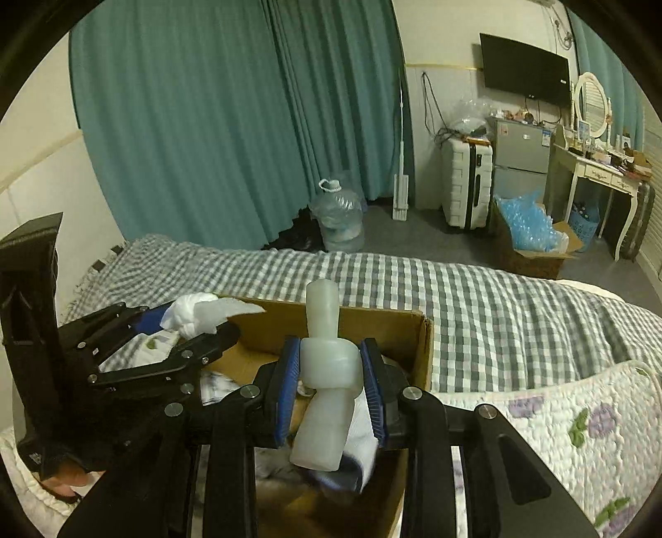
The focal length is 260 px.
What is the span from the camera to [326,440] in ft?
0.29

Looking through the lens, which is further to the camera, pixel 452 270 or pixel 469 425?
pixel 452 270

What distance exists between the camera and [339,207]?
137.8 cm

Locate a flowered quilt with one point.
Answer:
(579, 421)

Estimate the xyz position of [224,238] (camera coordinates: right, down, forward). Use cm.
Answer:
(-54.5, -20.1, 123.4)

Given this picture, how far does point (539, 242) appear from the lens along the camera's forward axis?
92.9 cm

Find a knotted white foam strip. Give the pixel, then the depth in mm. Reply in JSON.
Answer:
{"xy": [326, 372], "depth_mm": 107}

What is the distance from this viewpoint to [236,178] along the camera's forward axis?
1248mm

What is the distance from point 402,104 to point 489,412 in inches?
74.83

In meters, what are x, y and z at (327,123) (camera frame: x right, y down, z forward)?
(-0.023, -1.150, 1.664)

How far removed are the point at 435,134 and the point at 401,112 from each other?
0.28m

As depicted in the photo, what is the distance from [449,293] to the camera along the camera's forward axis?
0.995 ft

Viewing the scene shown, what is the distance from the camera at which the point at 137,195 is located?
727 mm

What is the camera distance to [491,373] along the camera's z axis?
22.0 cm

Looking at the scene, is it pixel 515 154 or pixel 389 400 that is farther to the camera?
pixel 515 154

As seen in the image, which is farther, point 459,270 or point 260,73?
point 260,73

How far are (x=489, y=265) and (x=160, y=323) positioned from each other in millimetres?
1497

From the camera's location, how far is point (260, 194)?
57.40 inches

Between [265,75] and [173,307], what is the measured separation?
1760 mm
